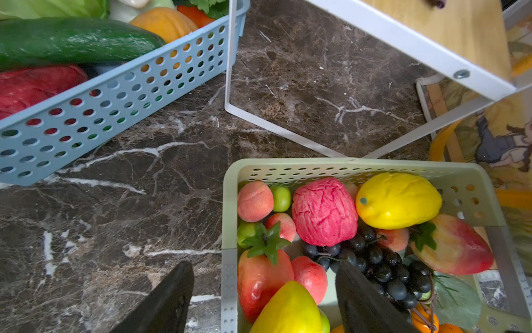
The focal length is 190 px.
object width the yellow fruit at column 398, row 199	0.05 metres
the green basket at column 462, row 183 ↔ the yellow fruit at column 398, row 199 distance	0.14 metres
